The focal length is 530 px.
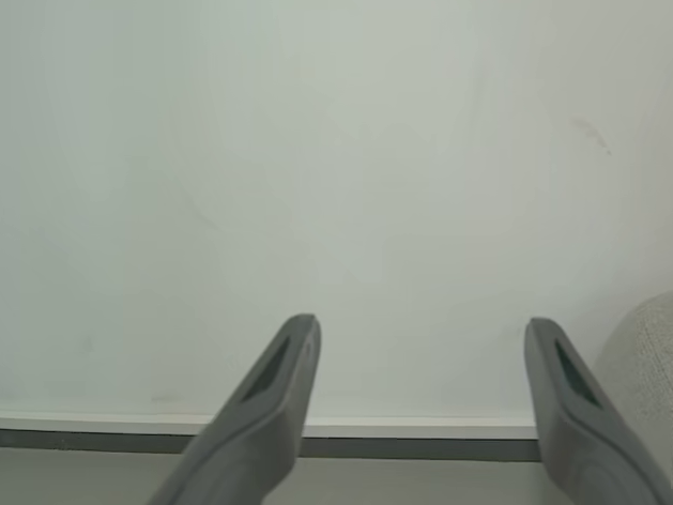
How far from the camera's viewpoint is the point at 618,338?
0.390 meters

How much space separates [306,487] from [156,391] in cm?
24.7

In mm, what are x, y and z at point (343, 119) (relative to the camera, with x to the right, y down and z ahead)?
(7, -130, 529)

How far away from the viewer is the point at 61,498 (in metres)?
0.757

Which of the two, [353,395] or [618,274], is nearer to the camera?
[618,274]

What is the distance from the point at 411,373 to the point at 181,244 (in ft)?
1.022

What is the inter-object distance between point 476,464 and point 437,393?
12.5cm

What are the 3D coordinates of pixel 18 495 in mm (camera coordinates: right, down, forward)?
(-450, 346, 778)

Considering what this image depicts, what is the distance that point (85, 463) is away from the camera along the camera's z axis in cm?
81.1

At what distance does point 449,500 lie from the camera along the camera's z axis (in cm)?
62.3

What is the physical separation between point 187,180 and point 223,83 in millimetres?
114

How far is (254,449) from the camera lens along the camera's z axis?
81mm

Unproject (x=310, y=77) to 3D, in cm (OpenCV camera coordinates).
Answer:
(-2.4, -16.6, 52.2)

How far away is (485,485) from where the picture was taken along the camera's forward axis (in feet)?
2.074

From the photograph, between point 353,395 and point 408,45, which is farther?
point 353,395

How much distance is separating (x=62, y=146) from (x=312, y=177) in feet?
0.911

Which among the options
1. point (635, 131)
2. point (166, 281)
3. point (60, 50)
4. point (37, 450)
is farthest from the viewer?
point (37, 450)

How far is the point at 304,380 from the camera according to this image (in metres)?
0.095

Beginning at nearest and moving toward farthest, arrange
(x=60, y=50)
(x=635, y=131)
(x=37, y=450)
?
1. (x=635, y=131)
2. (x=60, y=50)
3. (x=37, y=450)

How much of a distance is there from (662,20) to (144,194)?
54.4cm

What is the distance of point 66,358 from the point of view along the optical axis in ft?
2.519

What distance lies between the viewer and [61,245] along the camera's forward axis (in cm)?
68.5
